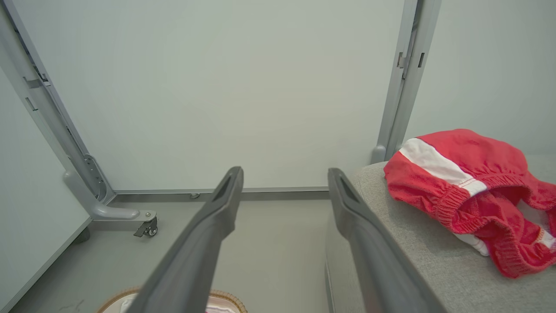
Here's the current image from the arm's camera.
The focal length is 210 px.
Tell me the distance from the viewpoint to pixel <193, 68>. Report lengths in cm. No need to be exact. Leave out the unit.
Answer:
55
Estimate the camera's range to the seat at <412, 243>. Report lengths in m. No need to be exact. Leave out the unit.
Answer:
0.24
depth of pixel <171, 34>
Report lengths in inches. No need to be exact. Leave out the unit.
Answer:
20
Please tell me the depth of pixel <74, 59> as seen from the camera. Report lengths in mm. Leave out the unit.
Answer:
539
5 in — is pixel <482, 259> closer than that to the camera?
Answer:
No.
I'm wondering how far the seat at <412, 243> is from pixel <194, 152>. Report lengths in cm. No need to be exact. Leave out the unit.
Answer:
62
